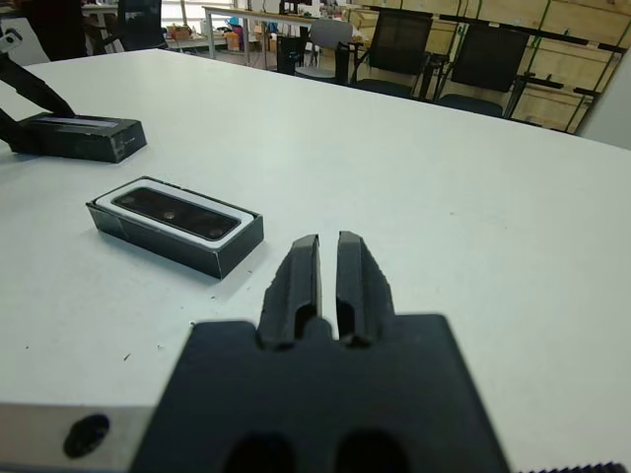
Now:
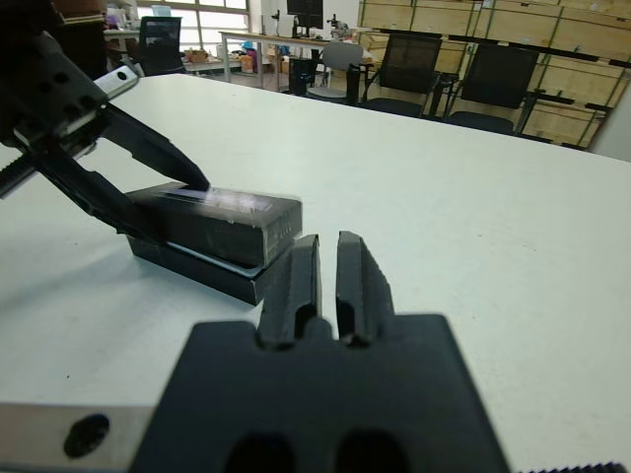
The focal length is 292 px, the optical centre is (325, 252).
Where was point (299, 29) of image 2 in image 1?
[286, 5]
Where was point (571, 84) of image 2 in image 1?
[560, 68]
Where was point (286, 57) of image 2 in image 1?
[274, 35]
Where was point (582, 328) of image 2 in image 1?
[544, 301]
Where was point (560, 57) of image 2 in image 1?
[550, 40]
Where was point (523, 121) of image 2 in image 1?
[512, 105]
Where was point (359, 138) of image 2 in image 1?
[340, 116]
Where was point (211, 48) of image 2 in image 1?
[195, 25]
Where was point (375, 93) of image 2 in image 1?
[364, 73]
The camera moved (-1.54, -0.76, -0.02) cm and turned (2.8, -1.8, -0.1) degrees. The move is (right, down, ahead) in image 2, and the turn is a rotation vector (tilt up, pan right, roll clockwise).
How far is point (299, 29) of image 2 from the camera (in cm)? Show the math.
In image 1: (286, 5)
Lens distortion: small
With the camera's turn undone = (286, 5) rotated by (-2.8, 1.8, 0.1) degrees = (297, 29)
Shift in x = 297 - 299 = -2 px, too small to triangulate
Depth: about 294.8 cm
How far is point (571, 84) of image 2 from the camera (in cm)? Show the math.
In image 1: (560, 68)
Lens distortion: small
With the camera's turn undone = (560, 68) rotated by (-2.8, 1.8, 0.1) degrees = (569, 83)
Shift in x = 569 - 571 = -2 px, too small to triangulate
Depth: about 167.1 cm
